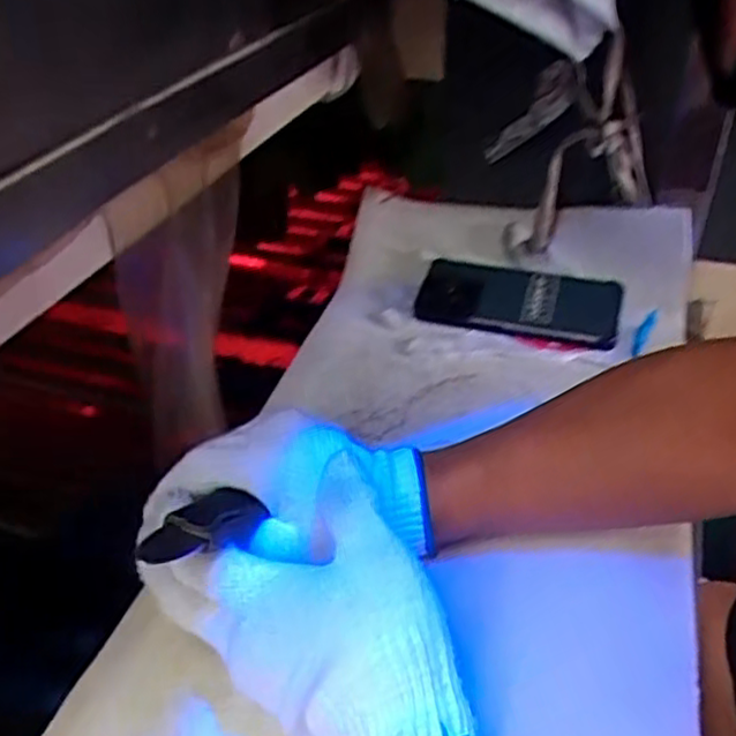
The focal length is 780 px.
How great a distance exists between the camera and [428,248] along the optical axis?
707mm

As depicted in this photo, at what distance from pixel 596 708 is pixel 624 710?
0.046 ft

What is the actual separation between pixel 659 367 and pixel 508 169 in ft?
0.97

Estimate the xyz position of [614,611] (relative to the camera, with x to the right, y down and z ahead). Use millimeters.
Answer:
(141, 140, 448)

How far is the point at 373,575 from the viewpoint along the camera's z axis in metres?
0.34

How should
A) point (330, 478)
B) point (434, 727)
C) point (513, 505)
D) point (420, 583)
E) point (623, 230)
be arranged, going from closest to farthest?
point (434, 727)
point (420, 583)
point (330, 478)
point (513, 505)
point (623, 230)

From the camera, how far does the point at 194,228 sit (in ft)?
1.52

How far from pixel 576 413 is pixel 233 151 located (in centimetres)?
25.5

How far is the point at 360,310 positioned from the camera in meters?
0.67

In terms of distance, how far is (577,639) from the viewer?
0.44 m

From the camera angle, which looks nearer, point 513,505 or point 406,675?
point 406,675

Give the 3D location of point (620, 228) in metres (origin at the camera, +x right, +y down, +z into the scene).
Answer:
(0.211, -0.116, 0.656)

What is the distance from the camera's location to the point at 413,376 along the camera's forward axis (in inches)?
23.83

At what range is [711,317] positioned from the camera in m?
0.72

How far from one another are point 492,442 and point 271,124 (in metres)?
0.25

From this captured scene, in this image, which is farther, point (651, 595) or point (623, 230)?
point (623, 230)

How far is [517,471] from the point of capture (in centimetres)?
44.6

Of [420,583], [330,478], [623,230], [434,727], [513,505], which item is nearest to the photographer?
[434,727]

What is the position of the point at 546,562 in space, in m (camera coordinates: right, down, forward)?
(0.106, 0.116, 0.467)

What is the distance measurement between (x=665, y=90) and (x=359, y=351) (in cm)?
29.8

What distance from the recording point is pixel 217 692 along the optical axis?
0.40 m

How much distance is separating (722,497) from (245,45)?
371mm

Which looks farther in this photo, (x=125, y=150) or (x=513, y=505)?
(x=513, y=505)
